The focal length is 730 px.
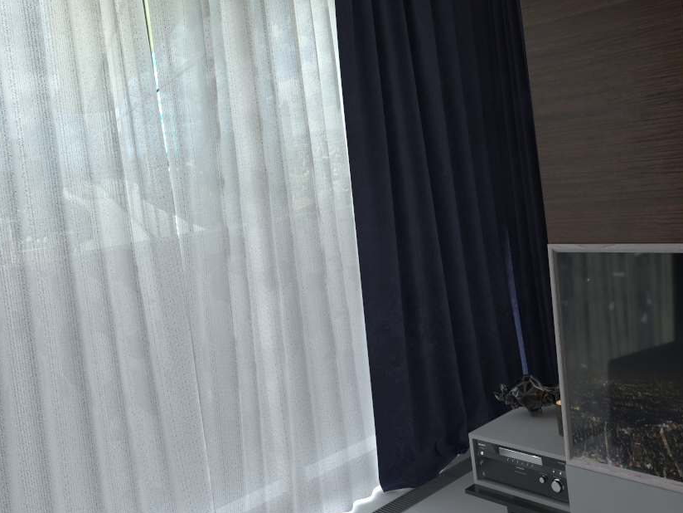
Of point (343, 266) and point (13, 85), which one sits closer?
point (13, 85)

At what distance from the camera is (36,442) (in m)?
2.47

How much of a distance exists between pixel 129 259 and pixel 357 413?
1353 mm

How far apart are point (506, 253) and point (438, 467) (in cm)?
125

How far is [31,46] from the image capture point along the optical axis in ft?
7.81

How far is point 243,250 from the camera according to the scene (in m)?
2.99

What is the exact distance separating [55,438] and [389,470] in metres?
1.64

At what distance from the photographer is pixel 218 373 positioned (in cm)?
295

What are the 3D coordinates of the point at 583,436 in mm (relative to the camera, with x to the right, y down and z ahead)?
(755, 557, 2359)

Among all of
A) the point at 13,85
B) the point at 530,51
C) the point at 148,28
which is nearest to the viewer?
the point at 530,51

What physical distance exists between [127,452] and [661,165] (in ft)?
6.59

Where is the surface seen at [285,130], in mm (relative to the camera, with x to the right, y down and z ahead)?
(-246, -551, 3181)

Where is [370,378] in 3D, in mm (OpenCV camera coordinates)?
(134, 565, 3507)

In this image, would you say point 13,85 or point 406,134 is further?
point 406,134

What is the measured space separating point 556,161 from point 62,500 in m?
1.99

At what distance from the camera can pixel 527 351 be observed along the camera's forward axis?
425 cm

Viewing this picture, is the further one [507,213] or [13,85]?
[507,213]

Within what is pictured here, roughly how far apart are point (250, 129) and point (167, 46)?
0.48 m

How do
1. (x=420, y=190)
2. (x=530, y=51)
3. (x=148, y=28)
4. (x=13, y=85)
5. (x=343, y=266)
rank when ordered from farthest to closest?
(x=420, y=190) → (x=343, y=266) → (x=148, y=28) → (x=13, y=85) → (x=530, y=51)

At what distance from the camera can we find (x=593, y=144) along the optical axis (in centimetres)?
218

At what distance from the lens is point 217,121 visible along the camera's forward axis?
2836 millimetres

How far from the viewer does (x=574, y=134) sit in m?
2.22

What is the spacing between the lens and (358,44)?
3427 millimetres
